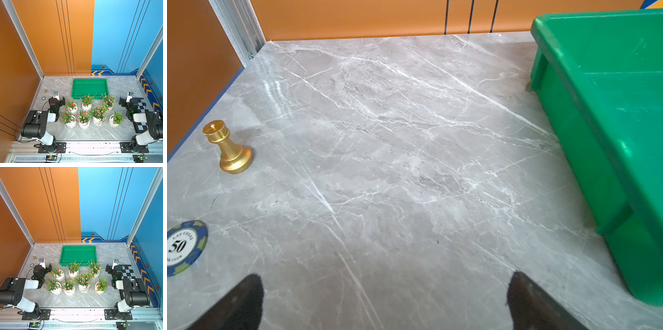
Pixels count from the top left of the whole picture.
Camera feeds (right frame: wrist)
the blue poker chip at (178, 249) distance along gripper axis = 8 cm.
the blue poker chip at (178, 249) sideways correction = Left 16 cm.
